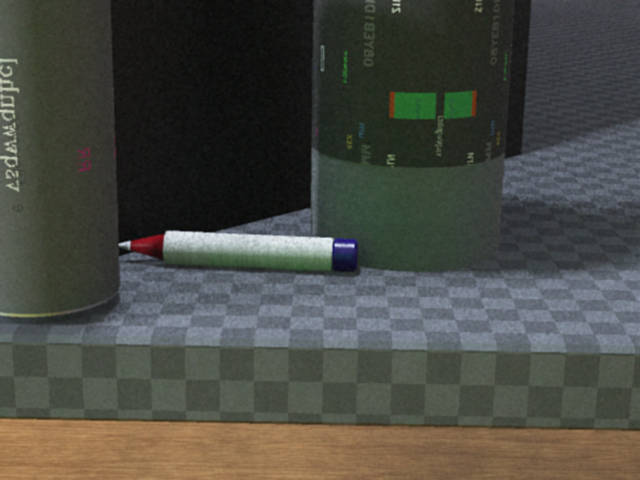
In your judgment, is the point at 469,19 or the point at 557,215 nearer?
the point at 469,19

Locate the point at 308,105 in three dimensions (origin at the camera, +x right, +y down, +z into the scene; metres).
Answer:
(-0.005, -0.058, 0.525)

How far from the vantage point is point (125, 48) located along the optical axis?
1.479 feet

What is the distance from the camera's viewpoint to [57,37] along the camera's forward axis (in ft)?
1.224

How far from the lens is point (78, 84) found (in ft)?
1.251

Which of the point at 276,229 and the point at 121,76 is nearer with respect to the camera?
the point at 121,76

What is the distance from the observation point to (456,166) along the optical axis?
0.449m

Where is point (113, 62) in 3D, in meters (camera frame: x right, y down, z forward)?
(-0.076, -0.065, 0.449)

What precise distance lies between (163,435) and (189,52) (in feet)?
4.707

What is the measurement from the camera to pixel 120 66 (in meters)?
0.451

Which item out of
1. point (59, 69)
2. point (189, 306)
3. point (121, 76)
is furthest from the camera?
point (121, 76)

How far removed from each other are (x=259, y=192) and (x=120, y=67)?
91 mm

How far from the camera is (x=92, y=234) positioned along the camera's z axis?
398 millimetres

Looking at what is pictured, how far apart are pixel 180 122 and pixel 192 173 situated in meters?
0.022

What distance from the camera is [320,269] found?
45.4 centimetres

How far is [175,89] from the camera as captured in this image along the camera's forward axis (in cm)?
47.2

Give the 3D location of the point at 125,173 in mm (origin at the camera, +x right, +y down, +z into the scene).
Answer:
(-74, -25, 464)

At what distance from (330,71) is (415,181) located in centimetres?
5.1

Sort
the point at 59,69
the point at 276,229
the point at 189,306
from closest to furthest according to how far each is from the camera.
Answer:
the point at 59,69 < the point at 189,306 < the point at 276,229

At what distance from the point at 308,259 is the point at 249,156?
0.074 meters

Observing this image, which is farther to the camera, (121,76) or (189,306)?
(121,76)

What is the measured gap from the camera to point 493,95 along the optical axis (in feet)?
1.482

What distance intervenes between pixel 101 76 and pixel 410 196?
4.89 inches
